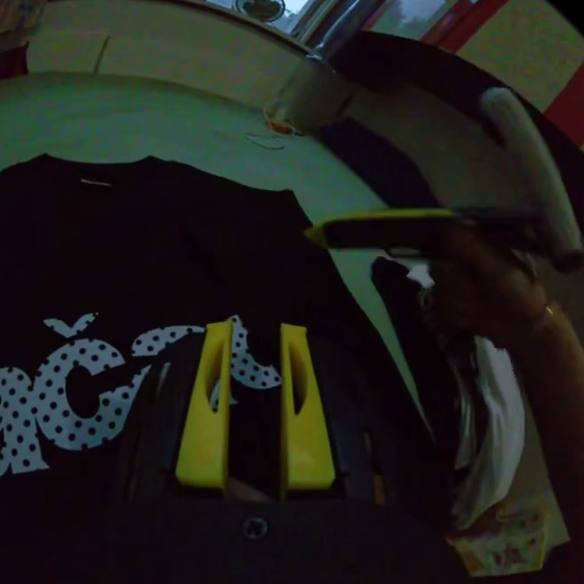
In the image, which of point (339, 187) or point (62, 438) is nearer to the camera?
point (62, 438)

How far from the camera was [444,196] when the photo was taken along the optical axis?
1918 millimetres

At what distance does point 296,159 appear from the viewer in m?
1.306

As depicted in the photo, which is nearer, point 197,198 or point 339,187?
point 197,198

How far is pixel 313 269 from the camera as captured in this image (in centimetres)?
57.8

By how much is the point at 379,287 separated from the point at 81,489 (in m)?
0.799

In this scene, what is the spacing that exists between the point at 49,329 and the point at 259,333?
31.3cm

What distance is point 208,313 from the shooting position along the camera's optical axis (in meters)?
0.366

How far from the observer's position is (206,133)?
95.5cm

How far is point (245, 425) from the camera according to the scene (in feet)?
0.979

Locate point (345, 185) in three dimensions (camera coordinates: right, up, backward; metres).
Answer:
(0.332, 0.657, -1.480)

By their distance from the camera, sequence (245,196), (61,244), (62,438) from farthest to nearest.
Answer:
1. (245,196)
2. (61,244)
3. (62,438)

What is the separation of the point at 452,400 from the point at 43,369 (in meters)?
0.802

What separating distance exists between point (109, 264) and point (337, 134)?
2504 millimetres

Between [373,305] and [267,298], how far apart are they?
1.158 feet

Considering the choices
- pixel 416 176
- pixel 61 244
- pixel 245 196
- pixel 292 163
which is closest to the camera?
pixel 61 244

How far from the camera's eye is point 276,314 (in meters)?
0.442

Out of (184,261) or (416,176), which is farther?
(416,176)

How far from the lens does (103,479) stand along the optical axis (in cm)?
16.4

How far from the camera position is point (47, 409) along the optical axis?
16.6 cm

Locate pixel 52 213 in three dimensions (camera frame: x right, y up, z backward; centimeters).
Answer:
(-40.6, 16.6, -30.0)

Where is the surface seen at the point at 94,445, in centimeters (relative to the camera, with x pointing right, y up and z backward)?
(-21.6, -15.9, -17.8)

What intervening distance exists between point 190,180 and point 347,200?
3.079 feet
